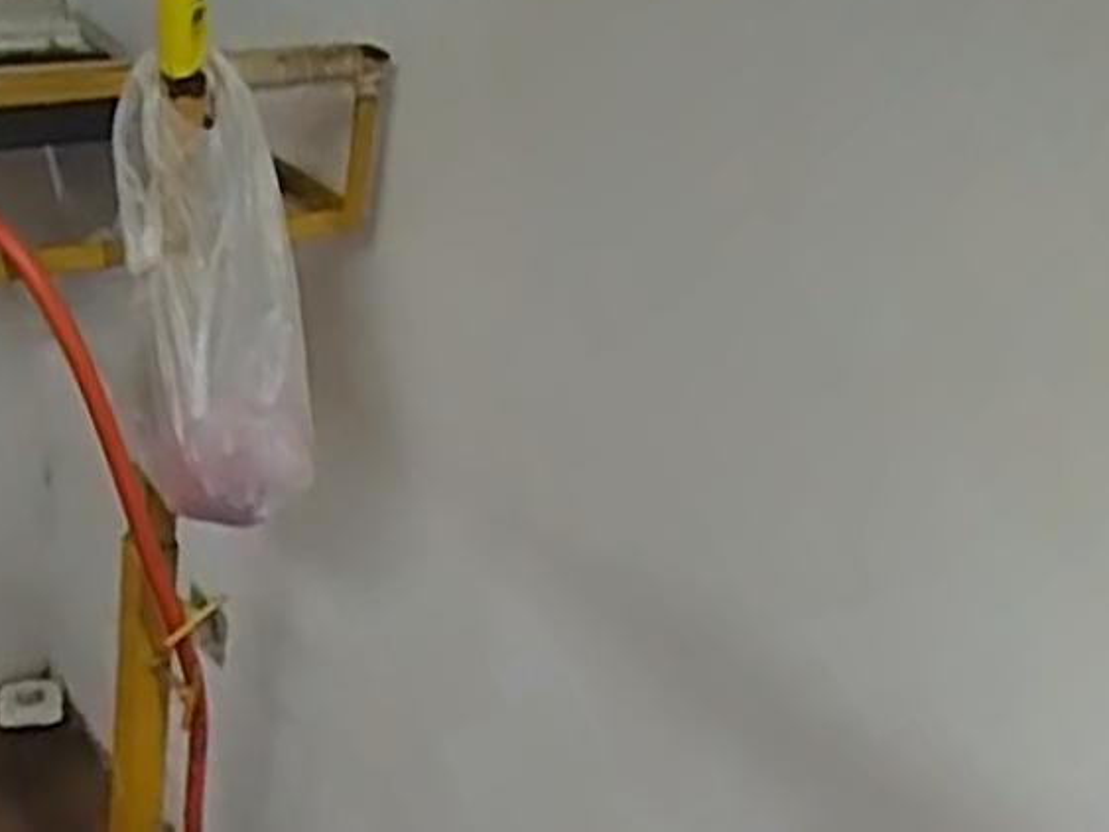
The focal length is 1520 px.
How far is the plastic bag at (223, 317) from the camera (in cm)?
107.9
